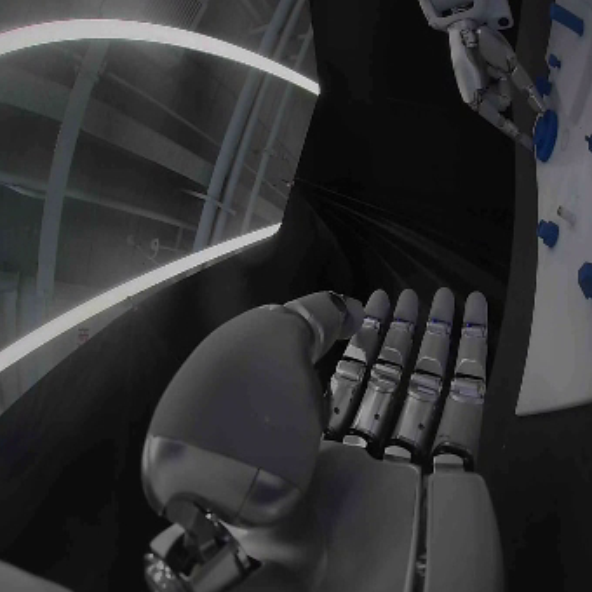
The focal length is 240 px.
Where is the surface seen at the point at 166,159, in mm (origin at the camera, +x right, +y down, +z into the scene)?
(-1192, -1016, 1848)

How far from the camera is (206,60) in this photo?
1835mm

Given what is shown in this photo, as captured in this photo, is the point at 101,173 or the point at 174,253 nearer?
the point at 101,173

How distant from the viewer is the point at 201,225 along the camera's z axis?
2334mm

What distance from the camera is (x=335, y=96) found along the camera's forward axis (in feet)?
4.387

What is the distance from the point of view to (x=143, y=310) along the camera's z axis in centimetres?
80.5

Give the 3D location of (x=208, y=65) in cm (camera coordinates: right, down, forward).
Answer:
(-89.6, -189.7, 188.5)

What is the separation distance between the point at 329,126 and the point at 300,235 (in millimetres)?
631

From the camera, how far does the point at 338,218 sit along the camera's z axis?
1.167 metres

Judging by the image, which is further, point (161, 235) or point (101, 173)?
point (161, 235)

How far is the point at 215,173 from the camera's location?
7.315 ft

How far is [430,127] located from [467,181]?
0.291 meters

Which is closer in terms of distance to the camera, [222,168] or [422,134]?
[422,134]

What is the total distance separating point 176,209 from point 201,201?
0.912 feet

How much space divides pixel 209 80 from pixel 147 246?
1.536m

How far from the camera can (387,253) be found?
962mm

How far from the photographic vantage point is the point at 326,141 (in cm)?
135.9
